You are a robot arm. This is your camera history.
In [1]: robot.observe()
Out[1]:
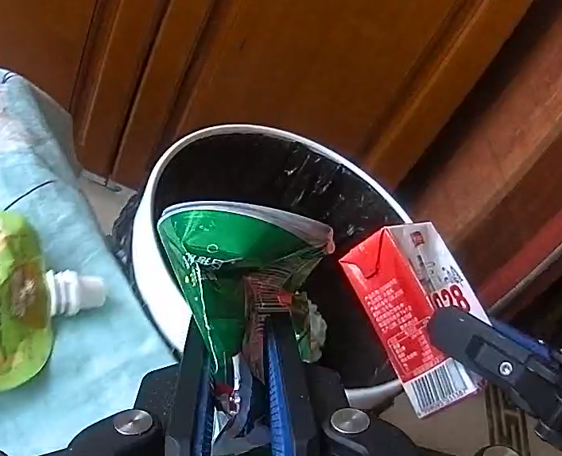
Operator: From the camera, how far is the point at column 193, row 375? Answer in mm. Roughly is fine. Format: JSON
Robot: {"answer_mm": 95}
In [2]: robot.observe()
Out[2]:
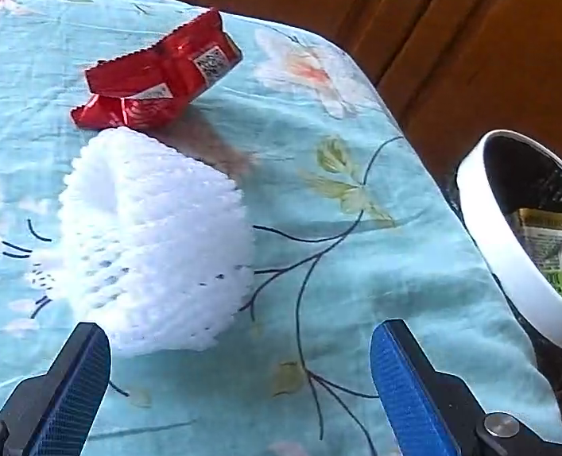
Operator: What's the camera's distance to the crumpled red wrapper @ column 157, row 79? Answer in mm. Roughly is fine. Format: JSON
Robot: {"answer_mm": 213}
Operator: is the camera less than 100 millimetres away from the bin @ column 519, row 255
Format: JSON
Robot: {"answer": false}
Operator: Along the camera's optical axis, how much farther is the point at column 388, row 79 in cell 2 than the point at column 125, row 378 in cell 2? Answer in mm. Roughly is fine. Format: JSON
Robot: {"answer_mm": 634}
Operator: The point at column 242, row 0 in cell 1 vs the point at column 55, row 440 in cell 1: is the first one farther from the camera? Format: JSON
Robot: {"answer": true}
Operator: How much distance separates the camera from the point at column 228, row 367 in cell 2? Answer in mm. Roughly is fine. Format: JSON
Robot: {"answer_mm": 196}
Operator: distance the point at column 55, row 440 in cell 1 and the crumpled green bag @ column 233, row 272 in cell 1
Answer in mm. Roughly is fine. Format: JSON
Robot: {"answer_mm": 122}
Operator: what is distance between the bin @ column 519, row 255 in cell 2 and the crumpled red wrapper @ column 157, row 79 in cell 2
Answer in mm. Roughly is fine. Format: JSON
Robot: {"answer_mm": 237}
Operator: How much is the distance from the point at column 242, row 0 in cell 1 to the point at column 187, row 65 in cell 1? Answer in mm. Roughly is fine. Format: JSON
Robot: {"answer_mm": 134}
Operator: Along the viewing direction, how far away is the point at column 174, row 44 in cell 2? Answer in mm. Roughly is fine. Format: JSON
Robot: {"answer_mm": 218}
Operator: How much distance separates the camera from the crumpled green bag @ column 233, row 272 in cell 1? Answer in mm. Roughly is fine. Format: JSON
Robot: {"answer_mm": 114}
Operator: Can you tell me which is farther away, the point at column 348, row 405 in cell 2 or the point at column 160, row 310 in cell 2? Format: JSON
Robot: {"answer": "point at column 348, row 405 in cell 2"}
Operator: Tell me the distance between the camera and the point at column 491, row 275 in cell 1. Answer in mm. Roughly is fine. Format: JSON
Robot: {"answer_mm": 642}
